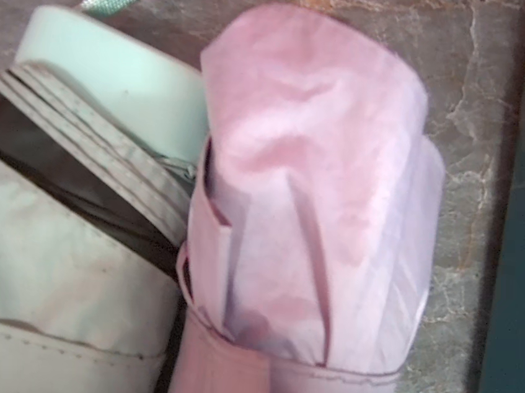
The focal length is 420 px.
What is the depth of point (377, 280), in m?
0.083
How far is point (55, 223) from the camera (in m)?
0.094
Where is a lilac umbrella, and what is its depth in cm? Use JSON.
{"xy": [304, 261], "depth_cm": 8.1}
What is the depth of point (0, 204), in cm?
9.2
